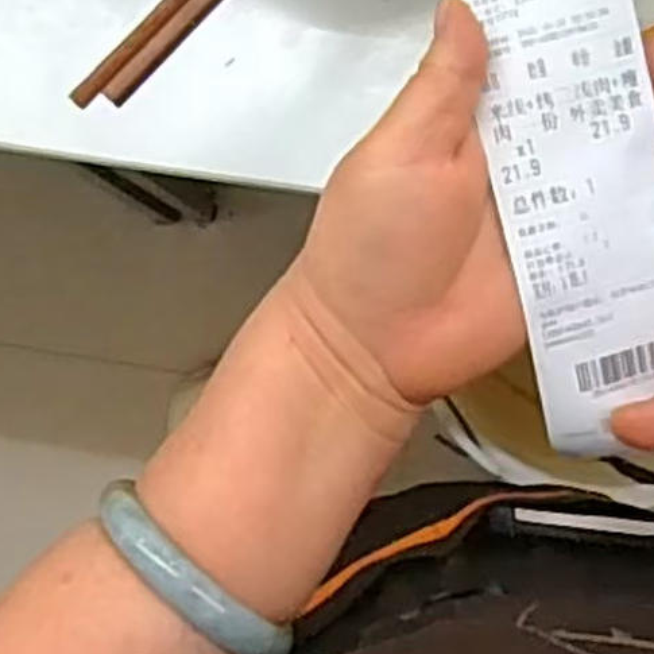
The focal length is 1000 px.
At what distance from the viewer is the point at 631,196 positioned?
30.5 cm

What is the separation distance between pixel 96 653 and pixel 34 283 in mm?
1064

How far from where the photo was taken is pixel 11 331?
132.5 centimetres

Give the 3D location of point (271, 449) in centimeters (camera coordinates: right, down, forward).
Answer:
(-1.6, 3.4, 30.1)

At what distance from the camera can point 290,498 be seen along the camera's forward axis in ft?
0.998

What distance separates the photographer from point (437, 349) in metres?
0.305

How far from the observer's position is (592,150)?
300 mm

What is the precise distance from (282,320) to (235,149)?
9.86 inches

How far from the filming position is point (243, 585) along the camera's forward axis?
29.8cm

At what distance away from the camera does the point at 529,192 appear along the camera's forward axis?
0.996ft

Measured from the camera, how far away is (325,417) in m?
0.306

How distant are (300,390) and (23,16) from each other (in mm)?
331

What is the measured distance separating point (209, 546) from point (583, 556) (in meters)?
0.187

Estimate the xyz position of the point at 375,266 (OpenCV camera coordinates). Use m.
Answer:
(0.014, -0.018, 0.290)

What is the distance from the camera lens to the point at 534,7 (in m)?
0.292

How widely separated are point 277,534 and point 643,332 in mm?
129

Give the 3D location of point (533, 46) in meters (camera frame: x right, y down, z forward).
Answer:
(0.063, -0.085, 0.293)
